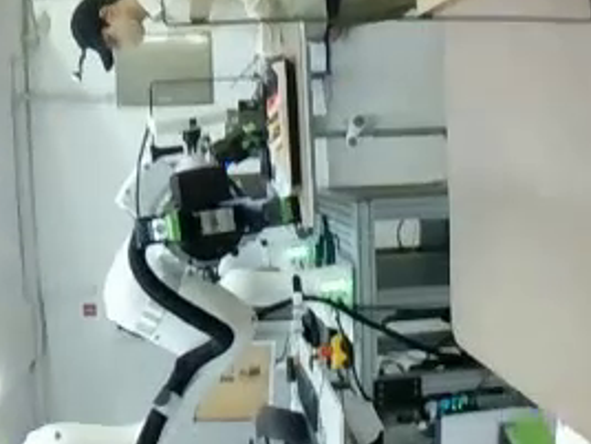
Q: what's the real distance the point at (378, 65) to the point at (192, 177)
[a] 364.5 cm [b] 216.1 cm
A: [a] 364.5 cm
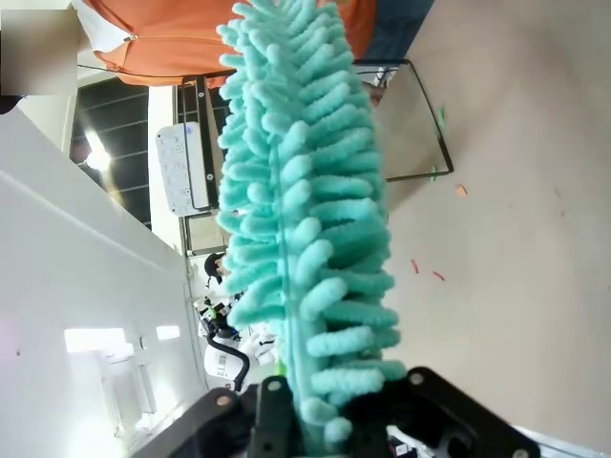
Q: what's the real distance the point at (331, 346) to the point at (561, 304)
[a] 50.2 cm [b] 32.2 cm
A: [b] 32.2 cm
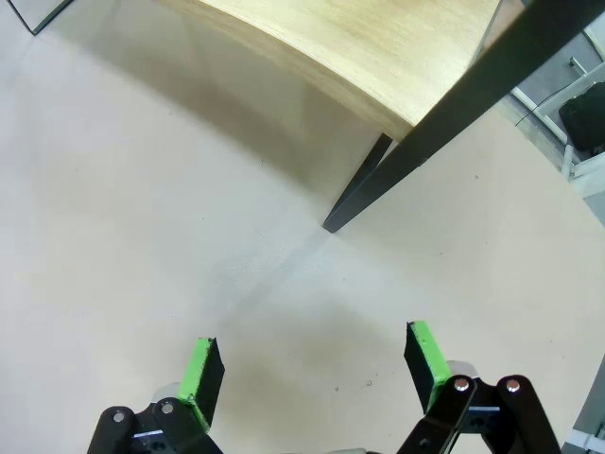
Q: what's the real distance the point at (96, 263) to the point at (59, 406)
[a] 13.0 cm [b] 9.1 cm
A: [a] 13.0 cm
